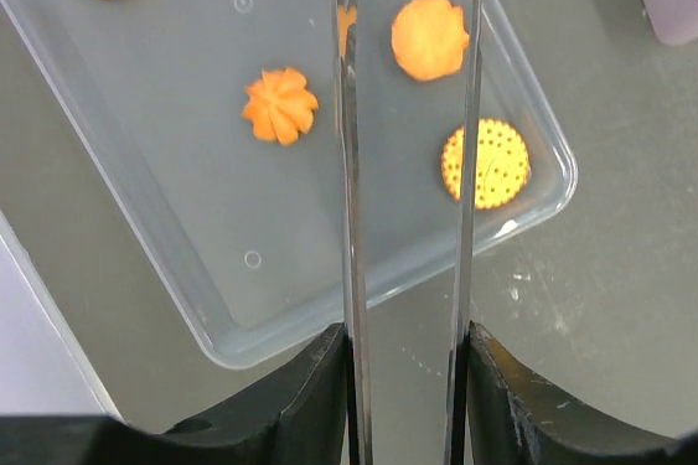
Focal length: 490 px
If a hand at the photo's centre retreats from the tray at pixel x=232, y=213, does it go right or left?
=> Right
Which side of the tray at pixel x=232, y=213 would you tap to send it toward the middle of the picture, left or right?
=> Left
